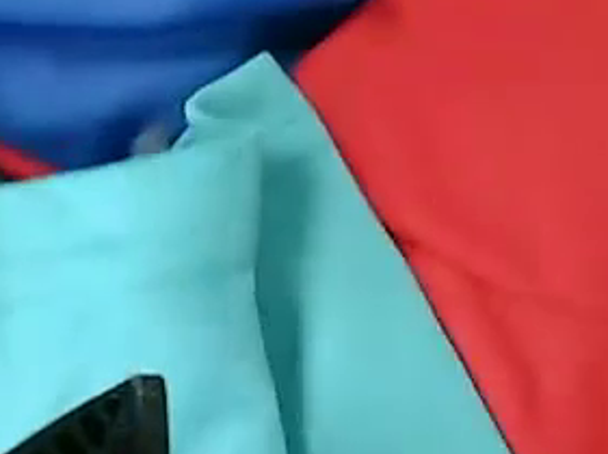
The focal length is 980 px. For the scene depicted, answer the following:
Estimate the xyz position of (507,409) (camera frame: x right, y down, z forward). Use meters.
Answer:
(0.042, 0.038, 0.211)

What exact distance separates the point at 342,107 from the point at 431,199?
26 millimetres

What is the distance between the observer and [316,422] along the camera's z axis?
0.673 feet

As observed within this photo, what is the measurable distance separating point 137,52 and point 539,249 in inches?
3.55

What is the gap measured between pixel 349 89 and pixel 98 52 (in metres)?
0.051

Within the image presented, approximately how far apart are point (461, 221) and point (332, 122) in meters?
0.033

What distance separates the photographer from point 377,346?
20.4cm

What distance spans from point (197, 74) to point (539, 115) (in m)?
0.069

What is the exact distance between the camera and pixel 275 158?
195mm

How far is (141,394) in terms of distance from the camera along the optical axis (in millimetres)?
123

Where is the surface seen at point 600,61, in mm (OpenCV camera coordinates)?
(59, -33, 205)

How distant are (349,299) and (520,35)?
0.063 m

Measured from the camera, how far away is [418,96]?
20.3 centimetres

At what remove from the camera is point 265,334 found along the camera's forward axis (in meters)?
0.201

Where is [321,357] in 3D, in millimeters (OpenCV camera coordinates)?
(4, 27, 203)

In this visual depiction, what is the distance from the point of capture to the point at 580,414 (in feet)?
0.698

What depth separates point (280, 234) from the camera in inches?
7.80

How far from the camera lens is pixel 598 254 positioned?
208mm
